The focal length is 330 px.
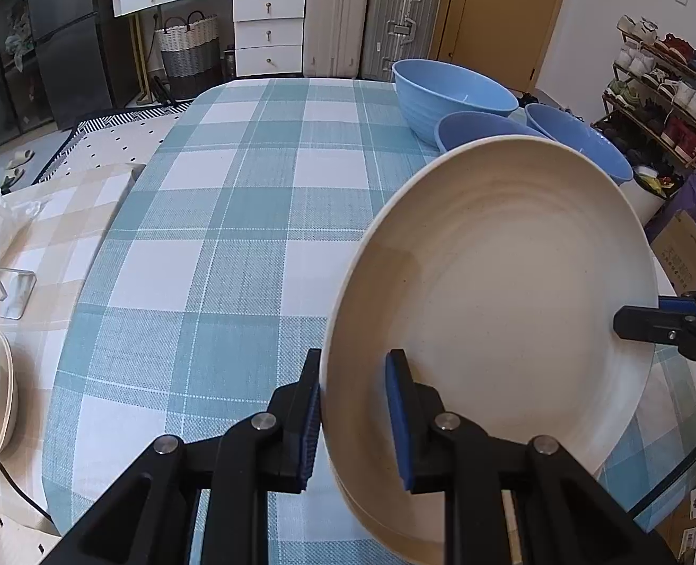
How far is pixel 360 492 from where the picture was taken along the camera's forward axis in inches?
4.42

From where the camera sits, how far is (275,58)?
6.513 feet

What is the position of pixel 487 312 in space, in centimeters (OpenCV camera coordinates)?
(6.3, 1.4, 13.6)

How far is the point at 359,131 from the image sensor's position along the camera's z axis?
1.787 ft

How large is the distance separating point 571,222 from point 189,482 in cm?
18.3

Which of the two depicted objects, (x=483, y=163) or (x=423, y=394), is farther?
(x=483, y=163)

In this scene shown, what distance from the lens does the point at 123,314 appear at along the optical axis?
0.937ft

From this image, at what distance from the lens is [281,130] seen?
1.734 feet

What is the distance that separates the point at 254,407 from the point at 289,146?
0.412 meters

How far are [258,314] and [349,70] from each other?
251.4 centimetres

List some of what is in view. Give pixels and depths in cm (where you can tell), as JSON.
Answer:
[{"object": "shoe rack", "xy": [668, 96]}, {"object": "cream plate", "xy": [498, 281], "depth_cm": 13.5}, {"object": "teal checked cloth", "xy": [238, 239], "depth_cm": 36.6}]

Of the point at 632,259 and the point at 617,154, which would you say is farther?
the point at 617,154

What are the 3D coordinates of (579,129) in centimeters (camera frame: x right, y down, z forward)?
(47.2, -30.9, 48.0)

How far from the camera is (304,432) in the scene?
7.7 cm

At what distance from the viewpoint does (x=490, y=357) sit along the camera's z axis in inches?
5.47

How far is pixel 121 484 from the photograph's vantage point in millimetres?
50

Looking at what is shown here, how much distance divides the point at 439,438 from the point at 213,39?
2769 mm
